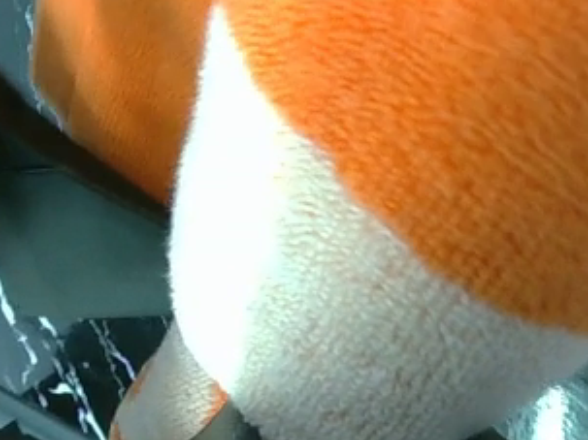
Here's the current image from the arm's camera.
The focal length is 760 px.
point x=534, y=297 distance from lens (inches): 3.6
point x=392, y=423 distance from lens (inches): 4.1
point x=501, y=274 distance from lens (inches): 3.6
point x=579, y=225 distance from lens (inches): 3.4
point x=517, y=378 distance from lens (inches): 3.9
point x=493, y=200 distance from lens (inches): 3.4
